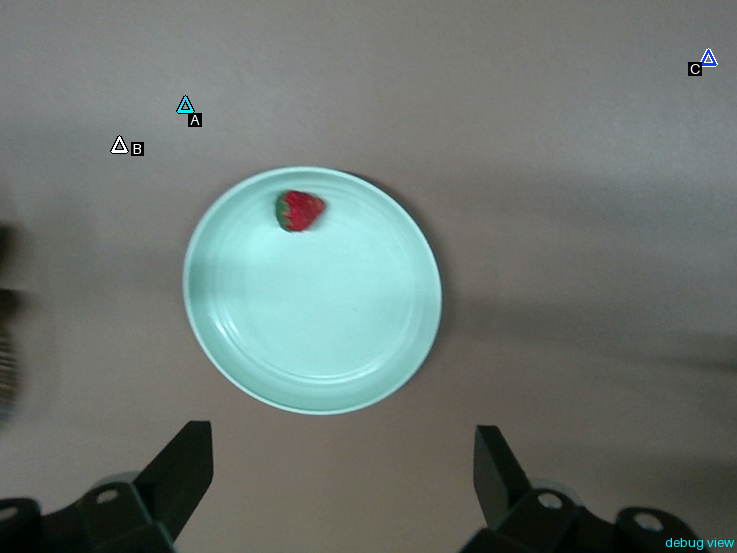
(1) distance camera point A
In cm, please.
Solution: ~33.4 cm
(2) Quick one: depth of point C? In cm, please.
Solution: ~30.1 cm
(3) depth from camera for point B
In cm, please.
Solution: ~34.6 cm
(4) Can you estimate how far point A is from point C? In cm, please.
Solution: ~37.1 cm
